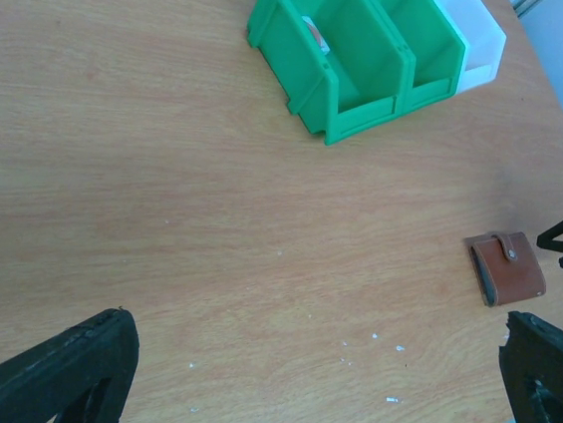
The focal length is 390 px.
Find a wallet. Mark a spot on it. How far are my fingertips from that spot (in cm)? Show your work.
Where the fingertips would meet: pixel (318, 333), depth ≈ 9.5 cm
Wallet: pixel (510, 276), depth ≈ 45.7 cm
Forward = object depth − fingertip depth = 45.7 − 9.5 = 36.2 cm
Right of the fingertips ≈ 22.9 cm
Down from the fingertips ≈ 6.3 cm
Distance = √(forward² + right² + down²) = √(36.2² + 22.9² + 6.3²) = 43.3 cm
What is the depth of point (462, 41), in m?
0.49
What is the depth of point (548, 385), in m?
0.08
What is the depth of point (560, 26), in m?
0.79
